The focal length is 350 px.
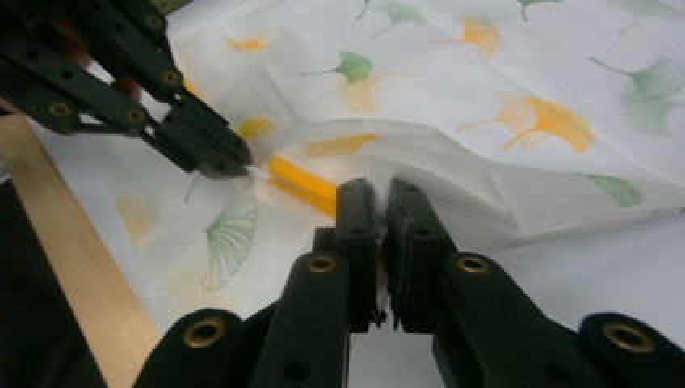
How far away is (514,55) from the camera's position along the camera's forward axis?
29.1 centimetres

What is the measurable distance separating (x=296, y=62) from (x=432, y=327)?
0.293 metres

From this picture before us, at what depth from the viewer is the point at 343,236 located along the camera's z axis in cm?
7.8

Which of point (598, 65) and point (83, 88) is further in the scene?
point (598, 65)

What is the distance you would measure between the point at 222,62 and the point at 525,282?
31.2cm

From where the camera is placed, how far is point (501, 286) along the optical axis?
6.4 centimetres

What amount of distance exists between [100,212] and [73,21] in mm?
150

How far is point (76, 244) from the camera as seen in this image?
0.246 metres

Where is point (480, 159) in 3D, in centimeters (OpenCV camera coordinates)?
(9.1, -2.3, 23.0)

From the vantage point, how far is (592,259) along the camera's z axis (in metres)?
0.196

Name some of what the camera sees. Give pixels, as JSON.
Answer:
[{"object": "yellow zipper tape", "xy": [299, 183]}]

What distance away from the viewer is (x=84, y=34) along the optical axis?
15.3 cm

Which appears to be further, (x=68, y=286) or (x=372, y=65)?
(x=372, y=65)

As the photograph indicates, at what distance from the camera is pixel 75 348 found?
0.925 feet

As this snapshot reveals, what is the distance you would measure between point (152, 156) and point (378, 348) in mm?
226

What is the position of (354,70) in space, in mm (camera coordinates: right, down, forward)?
(11, -107, 306)

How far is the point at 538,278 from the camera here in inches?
7.61

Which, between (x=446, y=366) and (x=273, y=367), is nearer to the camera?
(x=273, y=367)
